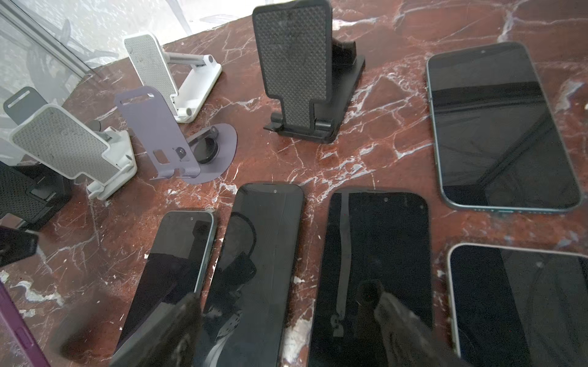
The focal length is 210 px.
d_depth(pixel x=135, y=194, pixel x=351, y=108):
2.2 in
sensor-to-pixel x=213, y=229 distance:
8.0 in
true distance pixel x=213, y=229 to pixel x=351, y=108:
7.2 in
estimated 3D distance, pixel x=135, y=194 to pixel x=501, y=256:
14.3 in
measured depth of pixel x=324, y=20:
5.6 in
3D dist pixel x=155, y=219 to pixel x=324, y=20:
9.9 in
